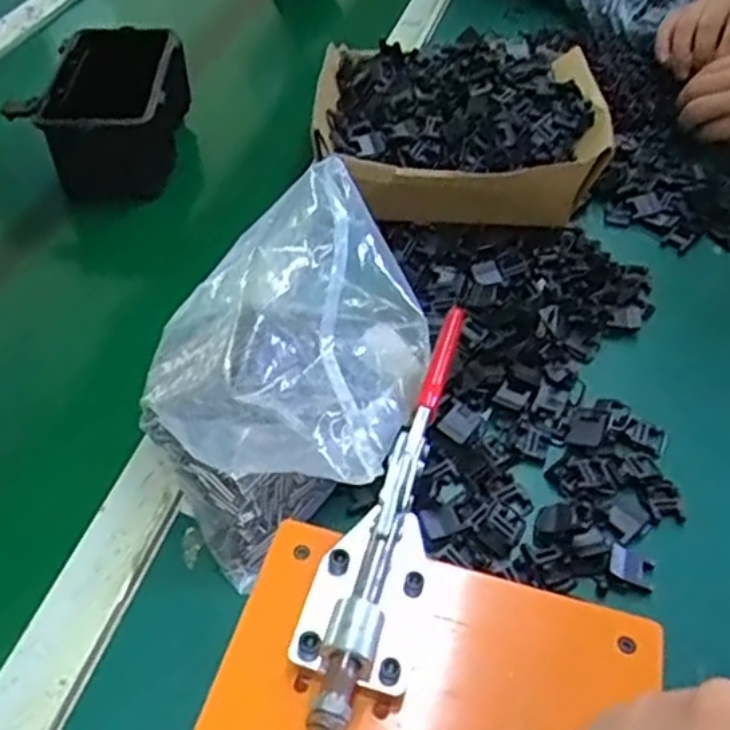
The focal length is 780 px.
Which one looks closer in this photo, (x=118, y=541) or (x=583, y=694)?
(x=583, y=694)

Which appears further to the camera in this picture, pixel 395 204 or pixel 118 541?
pixel 395 204

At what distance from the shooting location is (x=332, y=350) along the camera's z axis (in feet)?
1.345

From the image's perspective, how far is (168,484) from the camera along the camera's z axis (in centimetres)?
47.3

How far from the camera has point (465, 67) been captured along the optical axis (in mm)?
645

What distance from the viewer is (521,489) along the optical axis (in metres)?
0.476

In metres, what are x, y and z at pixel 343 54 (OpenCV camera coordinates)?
(-0.020, -0.286, 0.713)

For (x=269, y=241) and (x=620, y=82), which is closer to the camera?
(x=269, y=241)

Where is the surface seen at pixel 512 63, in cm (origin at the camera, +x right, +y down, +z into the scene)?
(12.0, -24.6, 63.4)

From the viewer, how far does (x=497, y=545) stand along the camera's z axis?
1.468 ft

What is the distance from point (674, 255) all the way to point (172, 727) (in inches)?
20.13

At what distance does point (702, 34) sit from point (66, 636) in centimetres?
67.3

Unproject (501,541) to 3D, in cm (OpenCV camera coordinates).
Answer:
(7.8, 10.1, 44.8)

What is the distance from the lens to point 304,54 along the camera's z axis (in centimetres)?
109.2

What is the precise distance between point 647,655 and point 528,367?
230mm

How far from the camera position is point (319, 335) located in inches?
16.15

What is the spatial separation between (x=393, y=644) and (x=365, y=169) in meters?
0.370

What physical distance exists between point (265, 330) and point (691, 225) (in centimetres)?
41.7

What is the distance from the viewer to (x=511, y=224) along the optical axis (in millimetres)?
604

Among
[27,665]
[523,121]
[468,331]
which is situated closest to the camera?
[27,665]

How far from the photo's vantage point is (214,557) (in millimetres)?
439

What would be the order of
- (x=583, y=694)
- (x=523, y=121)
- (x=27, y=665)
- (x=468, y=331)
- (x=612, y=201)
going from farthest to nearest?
1. (x=612, y=201)
2. (x=523, y=121)
3. (x=468, y=331)
4. (x=27, y=665)
5. (x=583, y=694)

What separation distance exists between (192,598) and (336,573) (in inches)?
4.54
